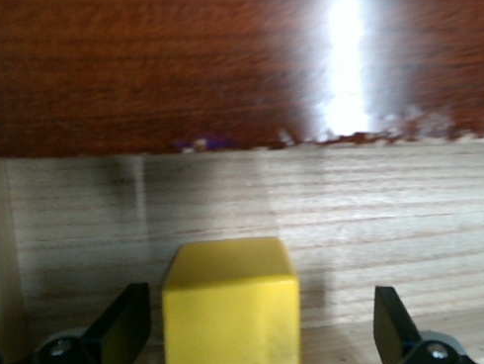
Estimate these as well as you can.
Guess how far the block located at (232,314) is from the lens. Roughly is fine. That's 5 inches.
